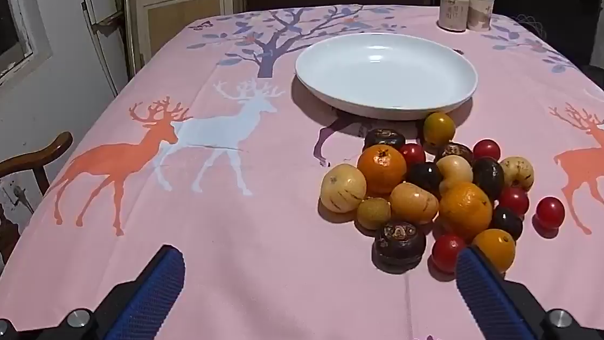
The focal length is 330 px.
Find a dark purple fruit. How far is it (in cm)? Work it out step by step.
Pixel: (424, 174)
Opposite edges: (409, 166), (441, 182)
Apparent size = √((441 − 409)² + (182 − 166)²) = 36 px
Real size ≈ 3.3 cm
Distance = focal length × real size ÷ apparent size = 330 × 3.3 ÷ 36 = 30.2 cm
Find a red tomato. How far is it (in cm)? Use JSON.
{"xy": [445, 252], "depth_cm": 22.9}
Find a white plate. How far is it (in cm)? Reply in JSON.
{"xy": [370, 74], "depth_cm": 48.2}
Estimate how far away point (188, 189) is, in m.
0.32
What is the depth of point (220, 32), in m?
0.68
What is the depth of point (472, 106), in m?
0.42
